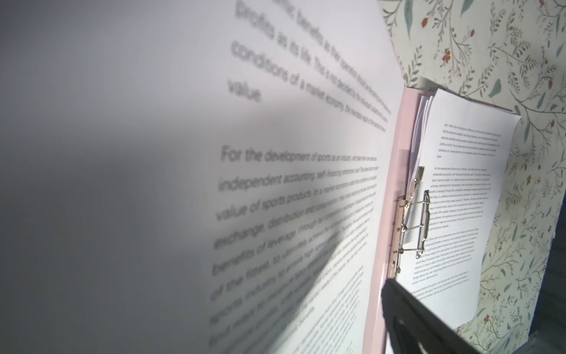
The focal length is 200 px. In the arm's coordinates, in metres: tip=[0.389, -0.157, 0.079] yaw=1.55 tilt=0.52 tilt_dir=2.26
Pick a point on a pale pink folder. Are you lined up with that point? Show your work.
Pale pink folder: at (401, 165)
Where the gripper would land: (249, 239)
Error right in the image ~ 0.163 m
Error up in the image ~ 0.046 m
Image right, in the arm's axes = (cos(yaw), sin(yaw)) = (cos(1.55), sin(1.55)) = (0.021, 1.000)
Image up, in the arm's axes = (-sin(yaw), cos(yaw)) = (-1.000, 0.021)
Move = error right * image right + error up * image up = 0.163 * (0.021, 1.000) + 0.046 * (-1.000, 0.021) = (-0.043, 0.164) m
New position = tip + move = (0.389, -0.157) + (-0.043, 0.164) = (0.346, 0.007) m
Distance to move = sqrt((-0.043)**2 + 0.164**2) = 0.170 m
Lined up (within 0.02 m)? 0.170 >= 0.02, so no
